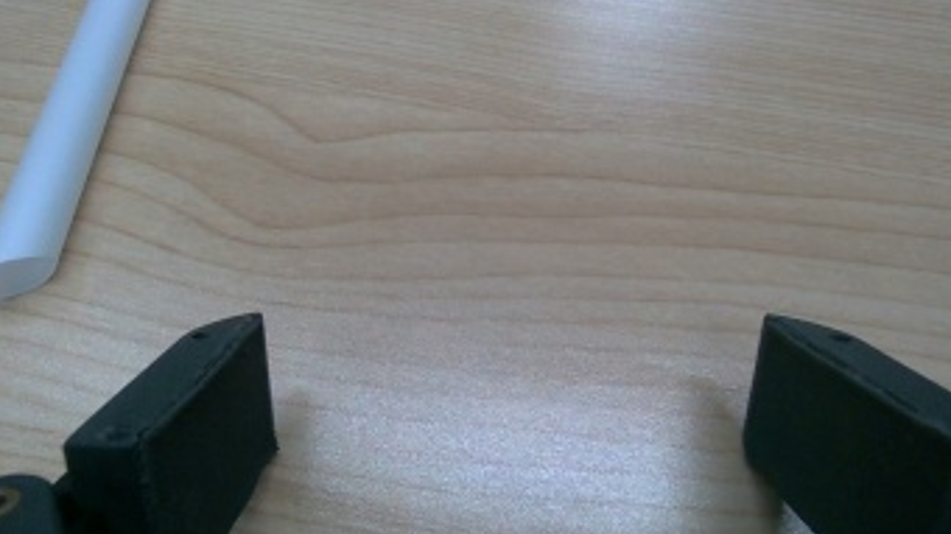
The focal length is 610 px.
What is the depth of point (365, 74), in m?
0.146
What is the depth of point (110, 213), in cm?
12.6
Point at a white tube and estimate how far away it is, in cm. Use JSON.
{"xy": [26, 241], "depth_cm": 11.1}
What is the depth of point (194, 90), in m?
0.143
